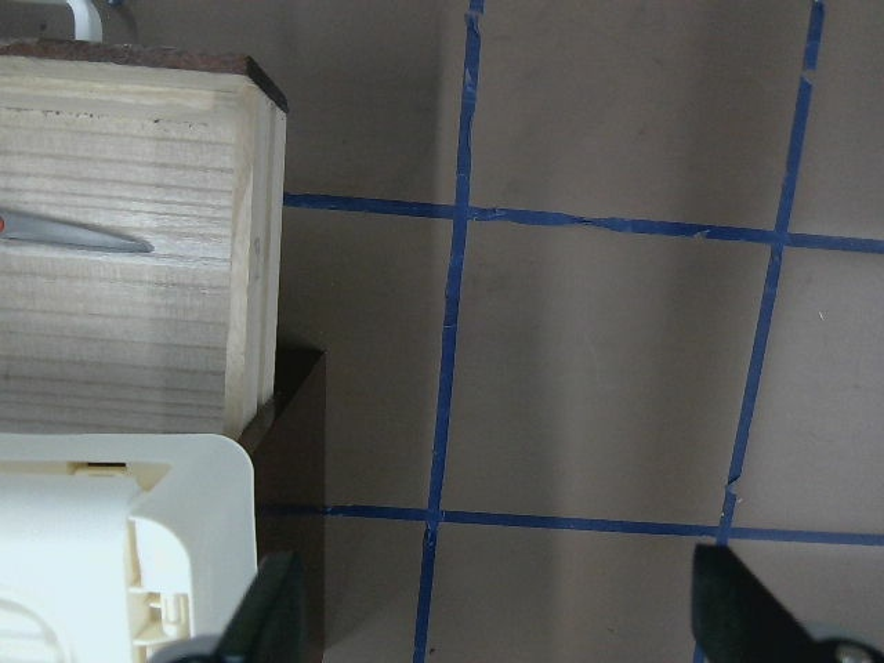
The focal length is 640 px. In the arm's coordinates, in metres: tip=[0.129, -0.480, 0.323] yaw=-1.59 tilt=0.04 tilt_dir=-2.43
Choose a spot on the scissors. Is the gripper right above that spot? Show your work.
Scissors: pixel (20, 227)
Where the gripper would land: (448, 346)
Gap right in the picture ≈ -0.232 m
Gap up in the picture ≈ 0.093 m
Picture right, in the arm's axes = (cos(yaw), sin(yaw)) = (cos(-1.59), sin(-1.59)) = (-0.019, -1.000)
Picture up, in the arm's axes = (-sin(yaw), cos(yaw)) = (1.000, -0.019)
Move = gap right × picture right + gap up × picture up = -0.232 × (-0.019, -1.000) + 0.093 × (1.000, -0.019) = (0.097, 0.230) m
Goal = tip + move = (0.129, -0.480) + (0.097, 0.230) = (0.226, -0.250) m
Distance to move = √(0.097² + 0.230²) = 0.250 m
Lined up (within 0.02 m)? 0.250 ≥ 0.02, so no
